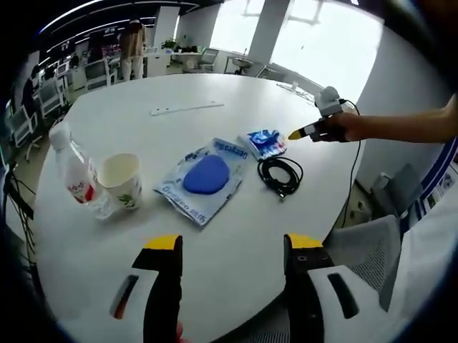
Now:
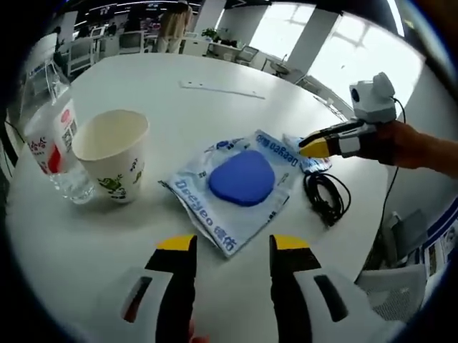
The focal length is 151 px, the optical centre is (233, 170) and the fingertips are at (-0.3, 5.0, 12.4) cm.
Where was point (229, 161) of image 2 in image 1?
[195, 166]
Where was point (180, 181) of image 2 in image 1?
[165, 187]
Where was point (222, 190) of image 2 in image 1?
[193, 187]
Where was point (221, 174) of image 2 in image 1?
[191, 177]
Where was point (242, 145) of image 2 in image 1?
[203, 153]
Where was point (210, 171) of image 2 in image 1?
[183, 177]
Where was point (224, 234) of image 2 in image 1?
[197, 213]
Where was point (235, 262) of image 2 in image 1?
[207, 230]
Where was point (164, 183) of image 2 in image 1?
[156, 190]
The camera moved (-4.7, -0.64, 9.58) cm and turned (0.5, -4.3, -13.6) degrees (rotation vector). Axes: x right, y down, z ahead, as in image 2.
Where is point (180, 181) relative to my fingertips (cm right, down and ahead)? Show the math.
Match in image 1: (165, 187)
Lens distortion: small
With the camera's turn undone = (165, 187) rotated by (-0.5, 4.3, 13.6) degrees = (176, 173)
Shift in y = 173 − 181 = -8 px, too small to triangulate
Estimated depth ≈ 15.0 cm
Right of the camera ≈ -5.5 cm
Down from the camera ≈ 1.2 cm
From the fingertips = (right, down, depth) − fingertips = (-5.5, 1.2, 15.0) − (-0.3, 5.0, 12.4) = (-5.2, -3.8, 2.6) cm
Is that point where the fingertips would close? no
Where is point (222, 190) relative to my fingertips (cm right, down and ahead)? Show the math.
Match in image 1: (193, 187)
Lens distortion: too large to triangulate
Estimated depth ≈ 17.6 cm
Right of the camera = (x − centre x) × depth / focal length = (222 − 233) × 17.6 / 151 = -1.3 cm
Down from the camera = (y − centre y) × depth / focal length = (190 − 170) × 17.6 / 151 = 2.3 cm
From the fingertips = (right, down, depth) − fingertips = (-1.3, 2.3, 17.6) − (-0.3, 5.0, 12.4) = (-1.0, -2.7, 5.2) cm
Is that point where the fingertips would close? no
